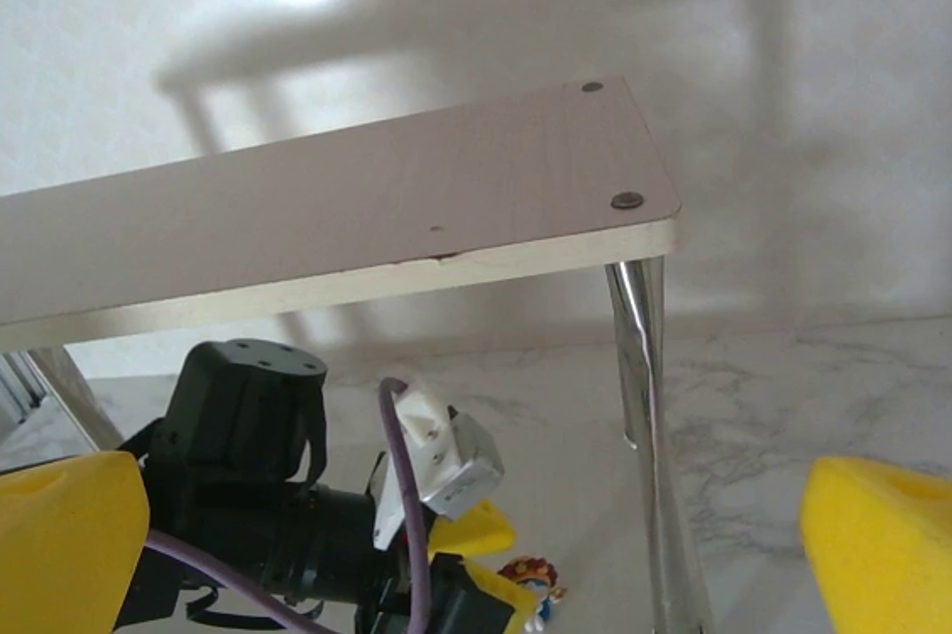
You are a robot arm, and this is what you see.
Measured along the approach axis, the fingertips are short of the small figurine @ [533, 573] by 20.6 cm.
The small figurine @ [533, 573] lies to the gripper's right.
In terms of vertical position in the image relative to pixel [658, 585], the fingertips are further up.
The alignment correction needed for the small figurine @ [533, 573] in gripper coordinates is 3.6 cm right and 27.9 cm down.
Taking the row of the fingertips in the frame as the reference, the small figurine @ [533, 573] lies below it.
